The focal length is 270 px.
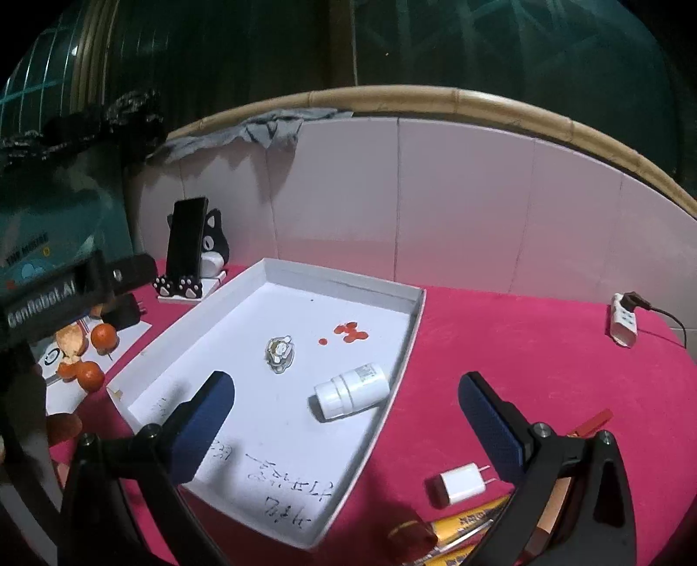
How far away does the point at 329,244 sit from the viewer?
42.0cm

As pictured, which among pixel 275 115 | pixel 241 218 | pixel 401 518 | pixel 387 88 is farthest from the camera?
pixel 241 218

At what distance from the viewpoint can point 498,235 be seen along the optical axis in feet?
1.135

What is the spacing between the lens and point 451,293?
39.3 cm

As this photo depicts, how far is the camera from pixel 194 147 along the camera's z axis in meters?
0.366

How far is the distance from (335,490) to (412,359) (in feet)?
0.540

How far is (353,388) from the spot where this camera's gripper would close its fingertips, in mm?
92

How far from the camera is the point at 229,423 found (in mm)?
213

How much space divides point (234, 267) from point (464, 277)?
406 millimetres

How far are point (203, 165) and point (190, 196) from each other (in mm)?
71

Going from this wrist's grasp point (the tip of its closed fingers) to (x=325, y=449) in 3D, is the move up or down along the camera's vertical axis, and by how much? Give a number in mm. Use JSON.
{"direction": "down", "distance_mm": 93}

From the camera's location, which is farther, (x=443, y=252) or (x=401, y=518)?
(x=443, y=252)

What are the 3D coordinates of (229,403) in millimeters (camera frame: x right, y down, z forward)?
(-51, 48, 102)

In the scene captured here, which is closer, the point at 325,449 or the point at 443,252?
the point at 325,449

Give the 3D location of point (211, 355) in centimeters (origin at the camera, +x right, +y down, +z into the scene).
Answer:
(-16.1, 7.4, 28.8)

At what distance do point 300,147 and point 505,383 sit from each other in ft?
1.335

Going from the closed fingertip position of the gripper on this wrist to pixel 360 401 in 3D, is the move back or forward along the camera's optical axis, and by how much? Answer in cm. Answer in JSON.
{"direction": "forward", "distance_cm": 8.1}

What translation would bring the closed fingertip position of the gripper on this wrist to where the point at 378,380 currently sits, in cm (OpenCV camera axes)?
(2.7, 3.6, 8.7)

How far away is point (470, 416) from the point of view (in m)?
0.094

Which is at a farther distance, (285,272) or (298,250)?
(298,250)

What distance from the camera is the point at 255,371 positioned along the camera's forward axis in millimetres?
271

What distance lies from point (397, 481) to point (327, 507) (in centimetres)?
5.8

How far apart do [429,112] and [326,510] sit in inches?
18.74

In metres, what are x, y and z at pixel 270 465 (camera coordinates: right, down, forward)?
(-0.062, 0.141, 0.182)

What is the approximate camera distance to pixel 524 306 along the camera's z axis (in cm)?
35.0

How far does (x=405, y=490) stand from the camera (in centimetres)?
16.2

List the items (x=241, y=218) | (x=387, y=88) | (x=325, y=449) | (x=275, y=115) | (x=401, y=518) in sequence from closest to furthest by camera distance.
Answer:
(x=401, y=518) < (x=325, y=449) < (x=387, y=88) < (x=275, y=115) < (x=241, y=218)
